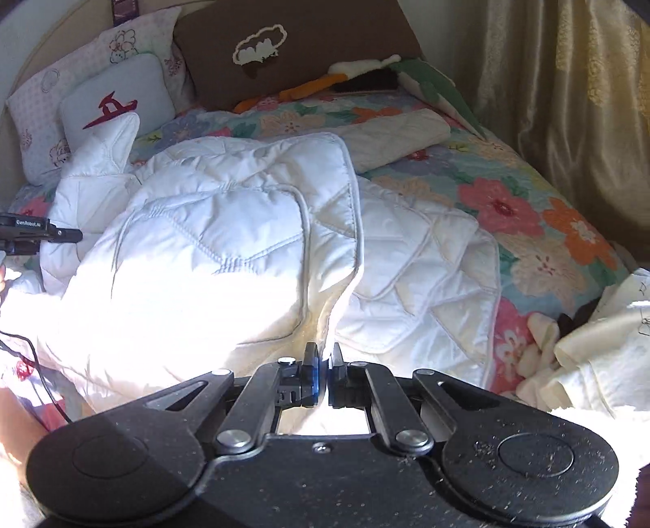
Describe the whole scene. A white quilted garment is spread out on a bed with a colorful floral cover, and pillows rest at the head of the bed. A black gripper reaches in from the bottom, and part of another black device shows at the left edge. A shiny gold-toned curtain hangs on the right, above some cream-colored fabric.
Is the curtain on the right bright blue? No, it's gold or beige.
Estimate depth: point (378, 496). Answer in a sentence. Its depth is about 1.6 in.
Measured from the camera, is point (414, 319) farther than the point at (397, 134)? No
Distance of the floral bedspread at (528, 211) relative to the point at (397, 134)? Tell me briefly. Best guess: 11.2 in.
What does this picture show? It shows a black gripper in front of a white quilted garment lying on a flower-patterned bed.
